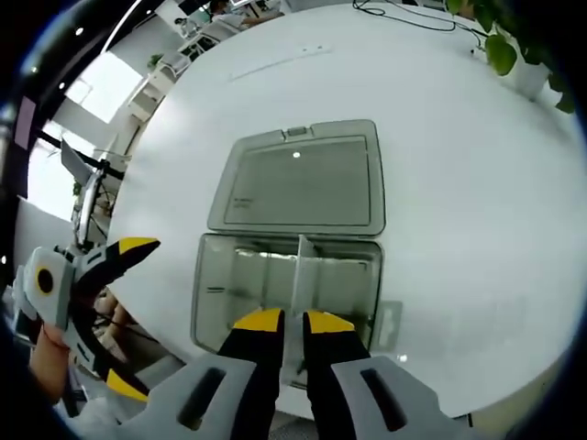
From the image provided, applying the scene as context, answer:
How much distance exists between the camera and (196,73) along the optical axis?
0.517m

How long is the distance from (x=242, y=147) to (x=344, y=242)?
161 millimetres

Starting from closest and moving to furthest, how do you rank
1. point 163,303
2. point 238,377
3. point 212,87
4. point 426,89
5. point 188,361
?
point 238,377, point 426,89, point 188,361, point 163,303, point 212,87

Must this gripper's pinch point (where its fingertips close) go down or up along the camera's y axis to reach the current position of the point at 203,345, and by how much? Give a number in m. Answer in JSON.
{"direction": "down", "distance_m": 0.054}

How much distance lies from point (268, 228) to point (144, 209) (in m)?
0.353

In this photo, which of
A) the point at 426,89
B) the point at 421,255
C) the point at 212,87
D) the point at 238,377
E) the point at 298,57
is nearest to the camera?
the point at 238,377

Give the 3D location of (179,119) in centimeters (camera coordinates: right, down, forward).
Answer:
(-30.7, -28.0, 39.7)

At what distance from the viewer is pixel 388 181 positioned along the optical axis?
0.547 feet

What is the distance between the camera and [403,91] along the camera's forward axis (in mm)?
184

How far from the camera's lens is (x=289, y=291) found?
0.569 feet

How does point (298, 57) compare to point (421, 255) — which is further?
point (298, 57)

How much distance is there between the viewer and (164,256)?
26.2 cm

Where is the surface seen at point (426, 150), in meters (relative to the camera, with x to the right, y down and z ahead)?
(0.138, -0.077, 0.157)

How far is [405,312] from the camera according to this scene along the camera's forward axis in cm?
13.2

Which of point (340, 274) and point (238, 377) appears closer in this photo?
point (238, 377)

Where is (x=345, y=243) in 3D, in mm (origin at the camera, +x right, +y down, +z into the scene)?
(36, 14, 134)

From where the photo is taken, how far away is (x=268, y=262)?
18.9 cm

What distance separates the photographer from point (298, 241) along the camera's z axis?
0.145 meters

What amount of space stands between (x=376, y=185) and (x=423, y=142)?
0.095 metres

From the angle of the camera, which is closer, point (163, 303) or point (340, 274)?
point (340, 274)

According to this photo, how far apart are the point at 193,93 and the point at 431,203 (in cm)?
63.9

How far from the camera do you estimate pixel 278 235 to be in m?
0.150

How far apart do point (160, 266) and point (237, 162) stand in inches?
8.49

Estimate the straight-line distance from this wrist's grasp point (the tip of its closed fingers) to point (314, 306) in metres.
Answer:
0.040

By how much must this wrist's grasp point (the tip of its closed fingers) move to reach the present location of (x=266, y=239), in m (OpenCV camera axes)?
(-0.027, -0.049, 0.034)

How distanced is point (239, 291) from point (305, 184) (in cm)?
12.8

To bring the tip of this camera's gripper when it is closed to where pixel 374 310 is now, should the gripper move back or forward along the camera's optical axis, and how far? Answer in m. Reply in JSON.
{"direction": "back", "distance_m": 0.020}
